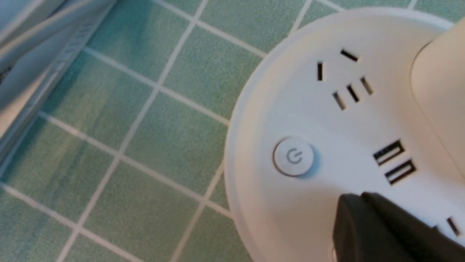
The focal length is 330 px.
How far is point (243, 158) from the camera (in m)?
0.136
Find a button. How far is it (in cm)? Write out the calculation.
Position in the image: (292, 155)
Opposite edges: (274, 150), (312, 163)
Size in pixels = sqrt((312 - 274)**2 + (163 - 150)**2) = 40 px
Real size ~ 1.5 cm
Depth = focal length * real size / size in pixels = 330 * 1.5 / 40 = 12.4 cm
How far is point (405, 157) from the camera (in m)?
0.130
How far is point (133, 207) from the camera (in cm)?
15.7
